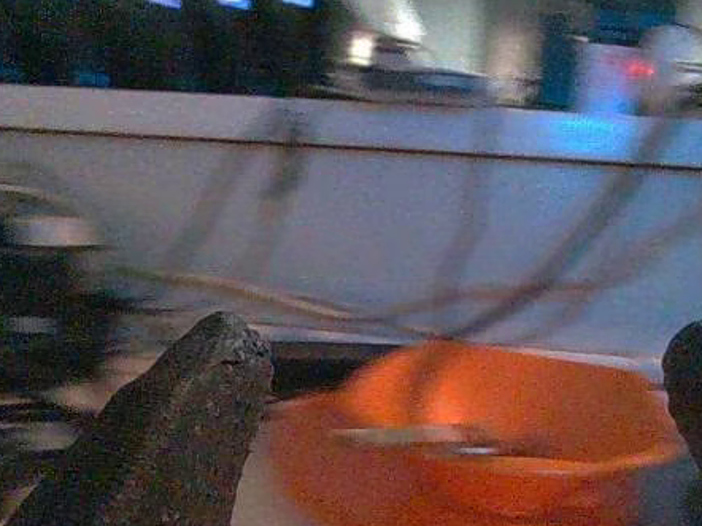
Input: Estimate depth: pixel (142, 5). Answer in centimeters. Return JSON.
Output: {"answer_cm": 65.9}
Input: Checking: how far is pixel (205, 242) from my camera right now (centimeters)? Return JSON.
Output: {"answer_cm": 59.1}
Input: Report the depth value at pixel (156, 10). Answer in centimeters. Return JSON.
Output: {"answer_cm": 64.7}
Input: what is distance of pixel (523, 229) to the camera
Answer in centimeters. Return JSON.
Output: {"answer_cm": 51.8}
Input: What is the direct line distance between pixel (664, 367) and pixel (523, 229) (centimeters)? Return JSON.
Output: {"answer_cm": 43.2}
Input: Check whether pixel (288, 256) lies at a greater depth than pixel (664, 367). Return JSON.
Output: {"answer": true}
Input: Camera distance of pixel (366, 299) (centimeters)? Return JSON.
Output: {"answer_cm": 56.1}
